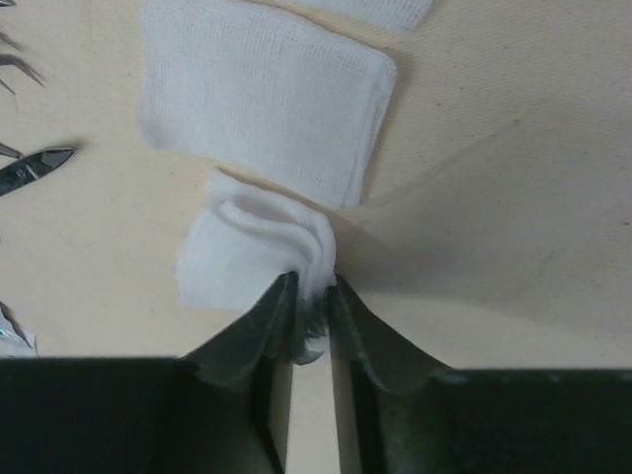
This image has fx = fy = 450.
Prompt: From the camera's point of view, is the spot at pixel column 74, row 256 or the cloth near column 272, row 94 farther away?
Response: the spot at pixel column 74, row 256

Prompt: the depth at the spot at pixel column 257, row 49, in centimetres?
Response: about 11cm

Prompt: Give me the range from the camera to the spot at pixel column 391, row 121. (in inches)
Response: about 4in

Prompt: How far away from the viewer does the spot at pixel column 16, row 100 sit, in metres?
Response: about 0.16m

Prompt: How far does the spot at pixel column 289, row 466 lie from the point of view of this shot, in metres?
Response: about 0.29m

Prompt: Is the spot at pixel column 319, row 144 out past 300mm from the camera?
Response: no

